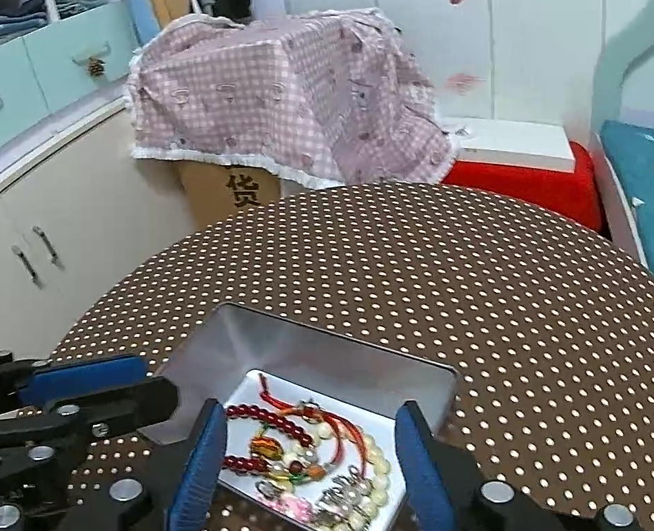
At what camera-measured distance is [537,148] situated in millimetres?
1205

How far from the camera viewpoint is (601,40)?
1.07 metres

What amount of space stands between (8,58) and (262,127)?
67.9cm

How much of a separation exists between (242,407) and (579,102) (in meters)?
1.54

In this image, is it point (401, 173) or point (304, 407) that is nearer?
point (304, 407)

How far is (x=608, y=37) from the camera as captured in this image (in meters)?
1.05

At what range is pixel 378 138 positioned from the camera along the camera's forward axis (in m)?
1.28

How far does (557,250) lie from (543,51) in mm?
1253

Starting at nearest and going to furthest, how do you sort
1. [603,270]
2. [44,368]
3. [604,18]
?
[44,368]
[603,270]
[604,18]

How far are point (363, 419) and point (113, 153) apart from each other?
1021 millimetres

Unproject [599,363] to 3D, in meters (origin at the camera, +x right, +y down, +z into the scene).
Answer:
(0.187, 0.062, 0.241)

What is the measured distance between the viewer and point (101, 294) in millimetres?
1001

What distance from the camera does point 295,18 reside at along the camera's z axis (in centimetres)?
112.7

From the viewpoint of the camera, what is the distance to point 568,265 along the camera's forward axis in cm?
32.0

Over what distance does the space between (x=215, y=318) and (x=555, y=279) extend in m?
0.26

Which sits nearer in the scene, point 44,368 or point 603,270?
point 44,368

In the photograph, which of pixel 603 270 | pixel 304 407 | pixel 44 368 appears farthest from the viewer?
pixel 603 270

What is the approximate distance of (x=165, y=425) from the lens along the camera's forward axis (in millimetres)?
206

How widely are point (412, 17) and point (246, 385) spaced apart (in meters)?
1.45

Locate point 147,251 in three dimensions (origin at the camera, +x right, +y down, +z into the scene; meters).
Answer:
(-0.510, -0.048, 1.143)

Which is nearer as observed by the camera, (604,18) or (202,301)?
(202,301)

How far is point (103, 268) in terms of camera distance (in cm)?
100.6

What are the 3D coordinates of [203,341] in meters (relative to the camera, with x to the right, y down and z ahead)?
(-0.072, 0.044, 0.238)
